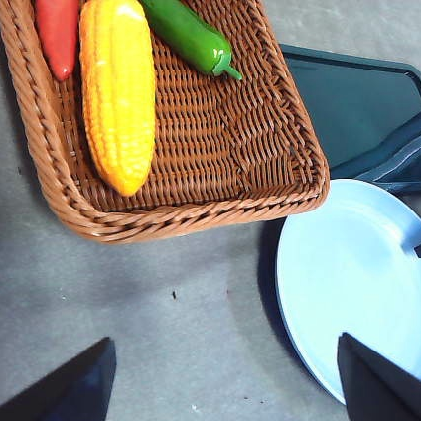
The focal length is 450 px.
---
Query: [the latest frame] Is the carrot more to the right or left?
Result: Left
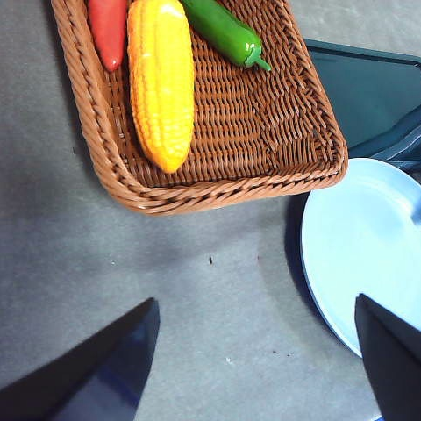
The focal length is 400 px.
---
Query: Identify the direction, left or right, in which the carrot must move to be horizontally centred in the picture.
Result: Right
